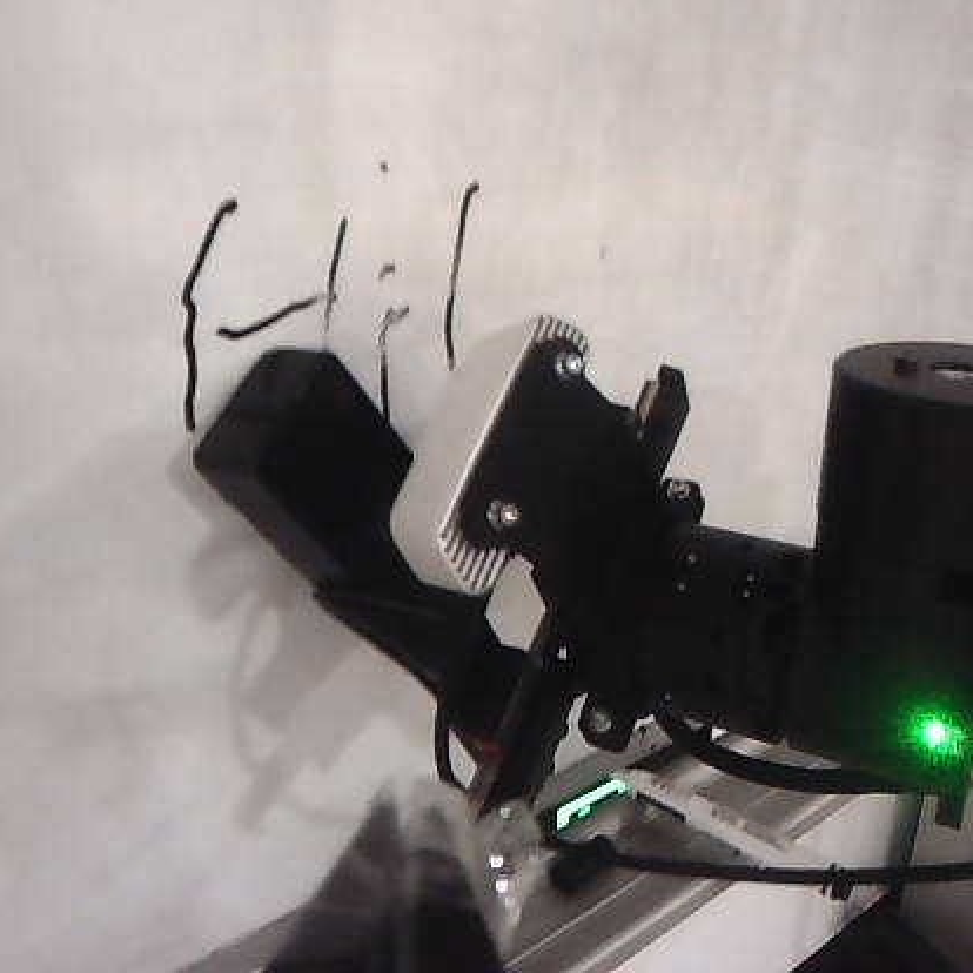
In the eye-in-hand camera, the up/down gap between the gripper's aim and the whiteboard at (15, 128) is 0.9 cm up.
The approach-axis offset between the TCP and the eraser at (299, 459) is 21.5 cm.
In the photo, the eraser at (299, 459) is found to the left of the gripper.
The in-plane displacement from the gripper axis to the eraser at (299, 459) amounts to 5.6 cm left and 9.2 cm down.
